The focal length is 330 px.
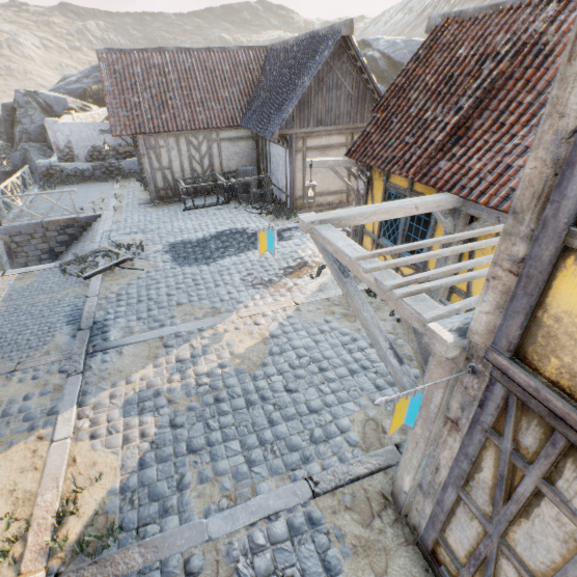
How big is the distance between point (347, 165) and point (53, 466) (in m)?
8.46

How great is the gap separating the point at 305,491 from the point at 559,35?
809 cm

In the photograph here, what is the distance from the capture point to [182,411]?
5.58 meters

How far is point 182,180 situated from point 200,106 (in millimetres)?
3307

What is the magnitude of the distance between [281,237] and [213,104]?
7722 mm

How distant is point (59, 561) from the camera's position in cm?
385

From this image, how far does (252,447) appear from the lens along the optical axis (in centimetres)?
506

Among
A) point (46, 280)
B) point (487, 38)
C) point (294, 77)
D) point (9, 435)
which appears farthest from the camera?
point (294, 77)

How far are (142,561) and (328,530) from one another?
7.27 ft

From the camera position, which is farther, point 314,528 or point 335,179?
point 335,179

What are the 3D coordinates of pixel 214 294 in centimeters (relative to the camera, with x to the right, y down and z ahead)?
(-195, 13, 856)

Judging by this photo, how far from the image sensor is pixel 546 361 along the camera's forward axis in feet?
6.95

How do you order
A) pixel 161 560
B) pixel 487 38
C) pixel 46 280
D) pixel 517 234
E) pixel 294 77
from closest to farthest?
1. pixel 517 234
2. pixel 161 560
3. pixel 487 38
4. pixel 46 280
5. pixel 294 77

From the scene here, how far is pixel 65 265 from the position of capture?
32.1 ft

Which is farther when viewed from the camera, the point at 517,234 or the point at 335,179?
the point at 335,179

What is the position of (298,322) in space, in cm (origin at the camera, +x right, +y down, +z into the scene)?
(21, 75, 757)

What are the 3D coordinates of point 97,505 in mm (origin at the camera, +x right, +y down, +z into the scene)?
(-2549, 2877, 4349)

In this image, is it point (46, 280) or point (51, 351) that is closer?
point (51, 351)

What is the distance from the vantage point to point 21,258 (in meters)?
13.7

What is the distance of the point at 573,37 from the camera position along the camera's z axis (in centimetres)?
165

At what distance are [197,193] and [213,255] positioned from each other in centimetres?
603

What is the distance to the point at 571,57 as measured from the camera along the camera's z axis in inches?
65.8

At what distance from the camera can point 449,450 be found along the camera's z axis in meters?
3.16
